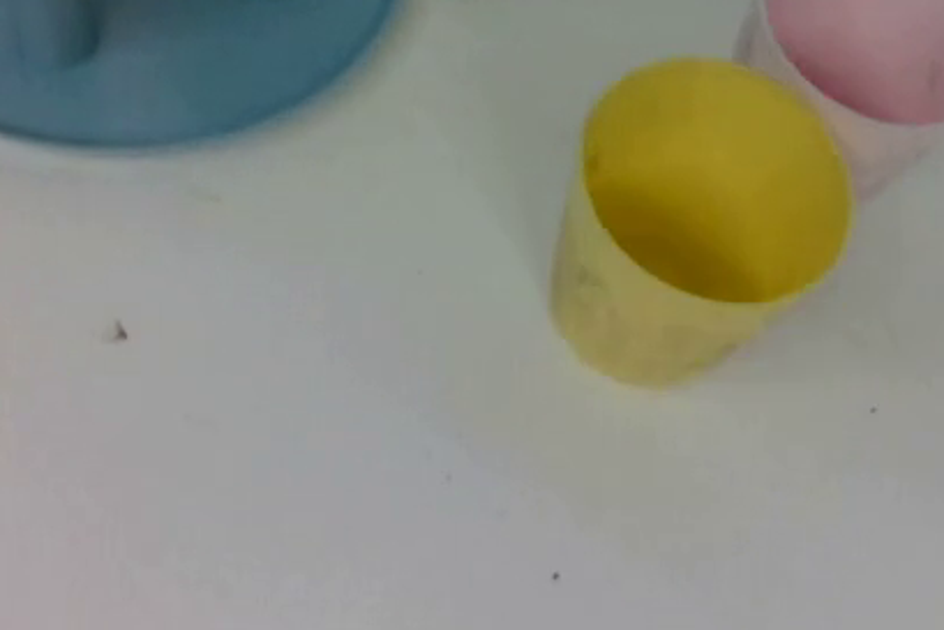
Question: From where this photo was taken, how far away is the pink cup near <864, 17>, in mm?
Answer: 446 mm

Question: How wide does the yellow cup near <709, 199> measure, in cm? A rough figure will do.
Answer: 7 cm

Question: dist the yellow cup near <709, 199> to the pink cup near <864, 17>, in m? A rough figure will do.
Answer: 0.08 m

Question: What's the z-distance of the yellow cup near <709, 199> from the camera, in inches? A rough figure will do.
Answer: 17 in

